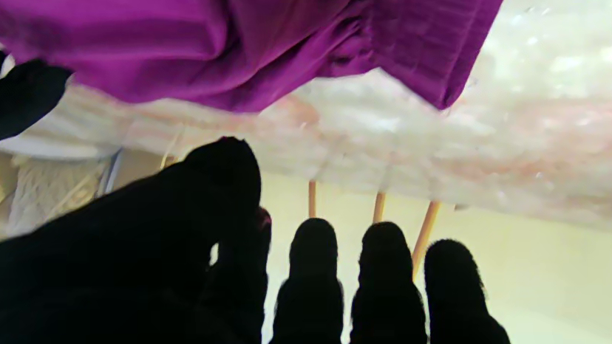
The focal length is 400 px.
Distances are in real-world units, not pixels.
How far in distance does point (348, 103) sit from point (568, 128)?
0.134 m

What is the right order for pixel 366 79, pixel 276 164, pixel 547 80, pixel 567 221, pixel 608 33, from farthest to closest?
pixel 276 164 > pixel 567 221 > pixel 366 79 > pixel 547 80 > pixel 608 33

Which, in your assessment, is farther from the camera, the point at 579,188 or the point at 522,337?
the point at 522,337

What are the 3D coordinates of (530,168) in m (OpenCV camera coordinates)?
(0.167, -0.002, 0.312)

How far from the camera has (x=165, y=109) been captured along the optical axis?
1.333ft

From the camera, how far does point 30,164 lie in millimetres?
698

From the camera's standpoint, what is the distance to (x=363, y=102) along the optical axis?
0.933 ft

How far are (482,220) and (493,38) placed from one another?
1.028 ft

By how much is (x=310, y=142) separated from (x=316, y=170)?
0.082 meters

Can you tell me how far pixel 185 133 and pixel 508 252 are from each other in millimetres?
384

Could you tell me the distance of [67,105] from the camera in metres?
0.495

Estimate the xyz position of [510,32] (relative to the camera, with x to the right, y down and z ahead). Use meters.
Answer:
(0.091, -0.062, 0.189)

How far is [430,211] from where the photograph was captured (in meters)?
0.487

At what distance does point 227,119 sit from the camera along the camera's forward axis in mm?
389

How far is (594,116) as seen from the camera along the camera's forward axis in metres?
0.230

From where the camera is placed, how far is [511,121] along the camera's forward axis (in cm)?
25.8

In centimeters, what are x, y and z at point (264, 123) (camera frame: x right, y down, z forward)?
(-3.9, -4.4, 37.0)

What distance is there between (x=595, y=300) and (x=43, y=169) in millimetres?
820

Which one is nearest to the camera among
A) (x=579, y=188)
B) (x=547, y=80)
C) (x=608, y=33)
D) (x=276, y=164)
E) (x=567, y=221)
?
(x=608, y=33)

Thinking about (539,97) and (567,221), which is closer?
(539,97)

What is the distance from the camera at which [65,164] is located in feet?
2.303

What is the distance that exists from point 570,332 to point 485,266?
0.319ft
